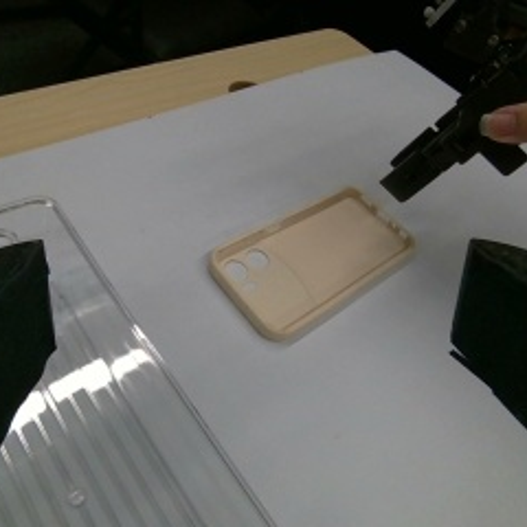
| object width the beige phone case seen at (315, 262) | 3.2in |
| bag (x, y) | not in the image |
